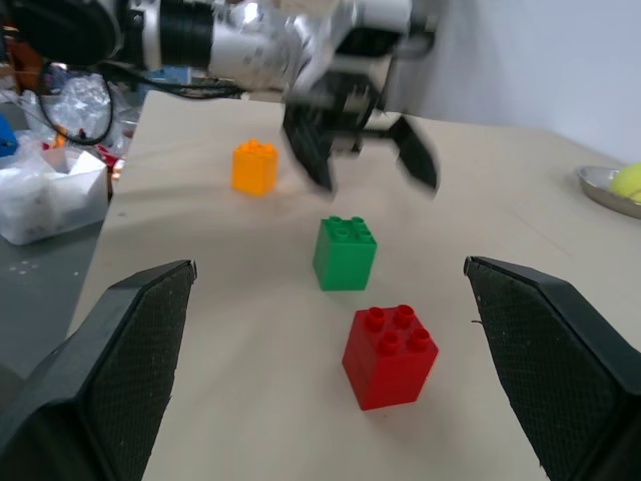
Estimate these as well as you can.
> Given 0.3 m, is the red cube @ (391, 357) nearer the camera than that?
Yes.
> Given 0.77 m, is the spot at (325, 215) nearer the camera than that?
Yes.
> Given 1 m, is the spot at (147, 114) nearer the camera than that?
Yes.
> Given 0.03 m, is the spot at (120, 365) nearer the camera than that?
No.
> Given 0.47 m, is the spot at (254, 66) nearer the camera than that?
Yes.
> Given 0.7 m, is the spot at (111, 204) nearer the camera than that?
Yes.
